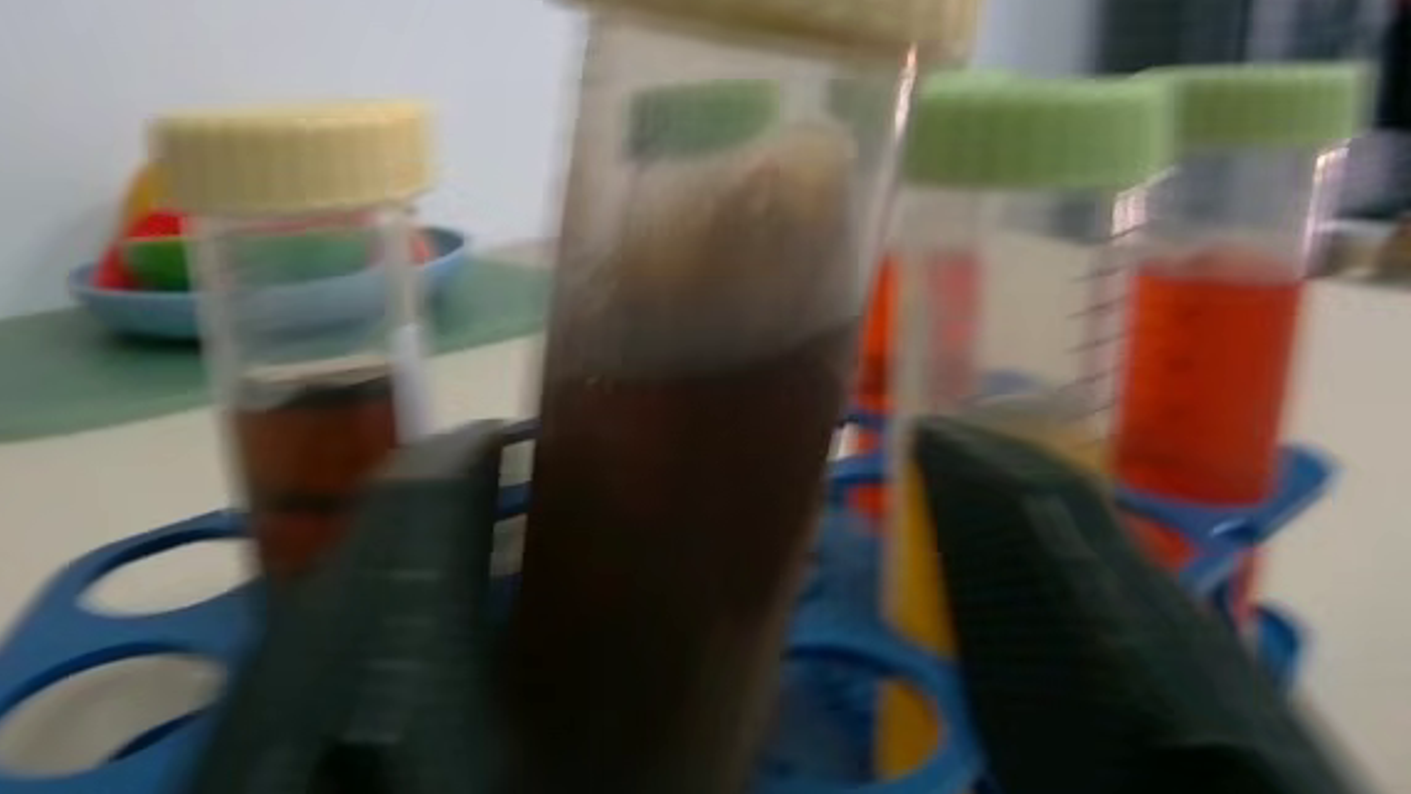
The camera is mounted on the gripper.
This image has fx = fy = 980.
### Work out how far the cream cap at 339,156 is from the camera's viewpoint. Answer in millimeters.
120mm

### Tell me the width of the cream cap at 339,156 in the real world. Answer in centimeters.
1.3cm

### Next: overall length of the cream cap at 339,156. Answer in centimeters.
3.5cm

